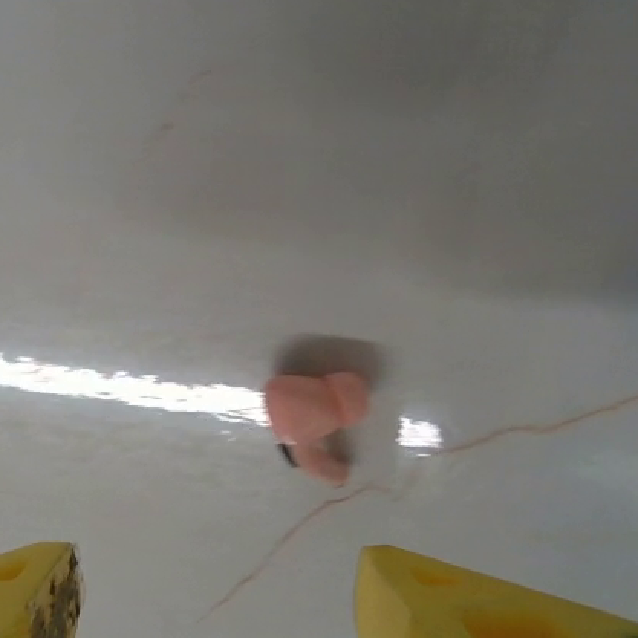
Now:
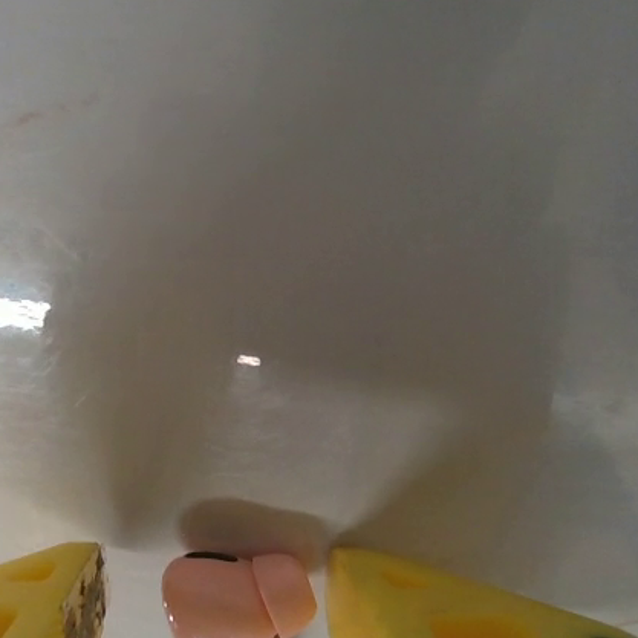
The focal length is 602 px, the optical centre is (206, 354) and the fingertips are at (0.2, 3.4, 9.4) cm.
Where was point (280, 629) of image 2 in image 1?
[349, 421]
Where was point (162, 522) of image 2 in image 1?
[260, 351]
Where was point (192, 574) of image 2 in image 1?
[285, 386]
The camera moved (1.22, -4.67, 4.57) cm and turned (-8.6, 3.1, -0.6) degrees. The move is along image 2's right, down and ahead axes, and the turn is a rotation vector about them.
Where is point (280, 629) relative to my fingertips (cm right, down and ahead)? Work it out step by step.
Match in image 1: (349, 421)
Lens distortion: small
Without the rotation = (349, 421) rotated by (8.6, -3.1, 0.6) degrees = (314, 331)
Parallax in y = 331 - 629 = -298 px
Pixels from centre = 331 - 354 = -23 px
Depth = (focal length × move down - pixels from centre × move ahead) / parallax = (602 × (-4.67) - (-23) × 4.57) / (-298) = (-2811.34 - (-105.11)) / (-298) = -2706.23 / (-298) = 9.1 cm
Right of the camera = (x - centre x) × depth / focal length = (280 - 206) × 9.1 / 602 = 1.1 cm
Down from the camera = (y - centre y) × depth / focal length = (629 - 354) × 9.1 / 602 = 4.2 cm
Offset = (right, down, depth) - fingertips = (1.1, 4.2, 9.1) - (0.2, 3.4, 9.4) = (0.9, 0.8, -0.3) cm
Between the fingers? yes
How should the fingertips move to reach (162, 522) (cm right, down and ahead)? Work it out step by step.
Match in image 1: (260, 351)
Lens distortion: small
Without the rotation = (260, 351) rotated by (8.6, -3.1, 0.6) degrees = (228, 260)
Parallax in y = 260 - 522 = -262 px
Pixels from centre = 260 - 354 = -94 px
Depth = (focal length × move down - pixels from centre × move ahead) / parallax = (602 × (-4.67) - (-94) × 4.57) / (-262) = (-2811.34 - (-429.58)) / (-262) = -2381.76 / (-262) = 9.1 cm
Right of the camera = (x - centre x) × depth / focal length = (162 - 206) × 9.1 / 602 = -0.7 cm
Down from the camera = (y - centre y) × depth / focal length = (522 - 354) × 9.1 / 602 = 2.5 cm
Offset = (right, down, depth) - fingertips = (-0.7, 2.5, 9.1) - (0.2, 3.4, 9.4) = (-0.9, -0.9, -0.3) cm
Between the fingers? yes
